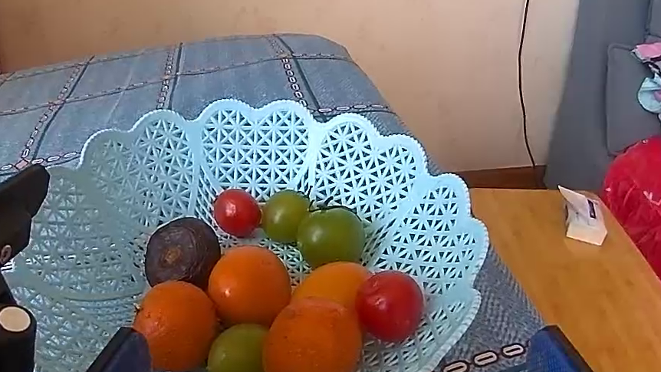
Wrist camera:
Please identify which of the small white box seen at x=584, y=215 and the dark purple fruit is nearest the camera.
a: the small white box
b: the dark purple fruit
b: the dark purple fruit
How wide should I open the fingers to get around the red tomato seen at x=388, y=298?
a: 1.9 inches
b: 0.3 inches
c: 1.1 inches
d: 0.6 inches
c: 1.1 inches
